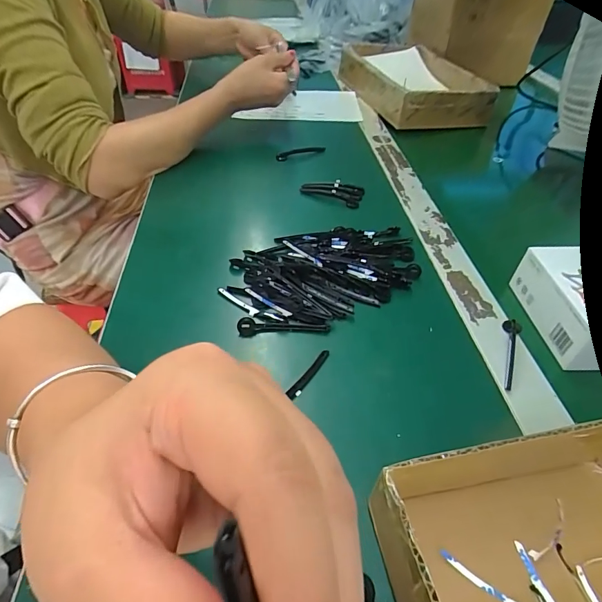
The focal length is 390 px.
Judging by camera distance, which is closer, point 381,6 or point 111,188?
point 111,188

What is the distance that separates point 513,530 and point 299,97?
704 mm

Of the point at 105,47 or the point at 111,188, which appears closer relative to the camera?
the point at 111,188

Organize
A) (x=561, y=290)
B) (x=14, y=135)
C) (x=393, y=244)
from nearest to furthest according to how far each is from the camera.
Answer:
(x=561, y=290) < (x=393, y=244) < (x=14, y=135)

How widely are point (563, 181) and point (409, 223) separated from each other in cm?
37.3

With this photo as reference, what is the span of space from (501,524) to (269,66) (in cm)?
56.0

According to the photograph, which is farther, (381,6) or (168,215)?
(381,6)

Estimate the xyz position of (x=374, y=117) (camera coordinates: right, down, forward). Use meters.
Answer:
(0.121, -0.303, 0.644)

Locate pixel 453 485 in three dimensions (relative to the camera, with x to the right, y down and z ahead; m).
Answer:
(0.091, 0.110, 0.233)

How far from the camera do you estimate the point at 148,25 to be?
28.08 inches

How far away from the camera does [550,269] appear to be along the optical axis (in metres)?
0.329

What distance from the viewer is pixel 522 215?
2.249 feet

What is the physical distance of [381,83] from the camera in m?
0.635

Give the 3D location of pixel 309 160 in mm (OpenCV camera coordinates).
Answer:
(12, -195, 543)

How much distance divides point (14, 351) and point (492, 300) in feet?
1.192

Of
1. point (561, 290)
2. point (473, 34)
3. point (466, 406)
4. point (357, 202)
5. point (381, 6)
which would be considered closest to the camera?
point (466, 406)

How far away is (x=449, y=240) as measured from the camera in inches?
16.38

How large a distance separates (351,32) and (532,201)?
0.593 m

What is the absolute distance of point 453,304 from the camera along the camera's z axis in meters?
0.350

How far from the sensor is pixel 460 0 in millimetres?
694

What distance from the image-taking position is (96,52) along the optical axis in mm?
569

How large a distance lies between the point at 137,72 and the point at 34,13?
233.0 cm

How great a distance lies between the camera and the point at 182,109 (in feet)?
1.608
